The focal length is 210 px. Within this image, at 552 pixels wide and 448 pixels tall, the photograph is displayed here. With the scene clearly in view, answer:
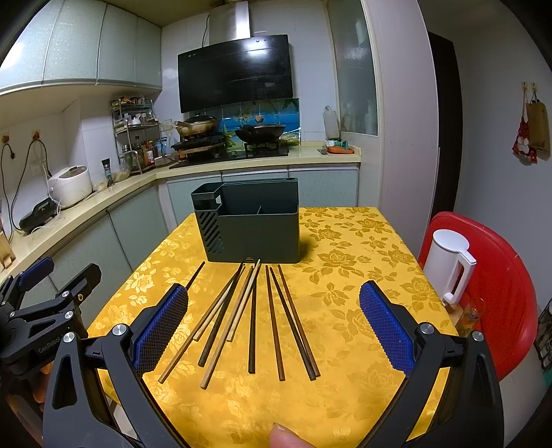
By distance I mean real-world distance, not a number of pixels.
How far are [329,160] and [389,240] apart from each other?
0.680m

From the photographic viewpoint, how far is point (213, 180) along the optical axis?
1.135 meters

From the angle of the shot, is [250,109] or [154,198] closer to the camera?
[154,198]

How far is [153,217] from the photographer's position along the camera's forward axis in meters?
1.133

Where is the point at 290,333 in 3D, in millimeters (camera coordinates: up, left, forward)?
(-158, -24, 286)

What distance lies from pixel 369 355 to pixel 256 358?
156 millimetres

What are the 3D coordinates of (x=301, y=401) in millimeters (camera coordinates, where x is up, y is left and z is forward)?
(-207, -32, 186)

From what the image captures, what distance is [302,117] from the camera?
1449 millimetres

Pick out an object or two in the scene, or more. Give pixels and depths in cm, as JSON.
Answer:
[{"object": "yellow tablecloth", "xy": [345, 248], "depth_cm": 47.2}, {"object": "dark utensil holder", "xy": [255, 231], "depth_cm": 41.5}]

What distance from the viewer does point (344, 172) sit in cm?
107.2

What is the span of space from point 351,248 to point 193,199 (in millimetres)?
361

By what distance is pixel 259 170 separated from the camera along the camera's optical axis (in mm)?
1104

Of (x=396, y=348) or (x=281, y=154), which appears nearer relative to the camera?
(x=396, y=348)

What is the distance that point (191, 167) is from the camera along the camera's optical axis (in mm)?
1112

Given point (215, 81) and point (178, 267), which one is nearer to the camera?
point (178, 267)

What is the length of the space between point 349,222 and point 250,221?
321 mm

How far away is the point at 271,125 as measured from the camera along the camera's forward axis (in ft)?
3.829

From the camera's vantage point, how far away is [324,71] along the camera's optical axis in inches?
49.74
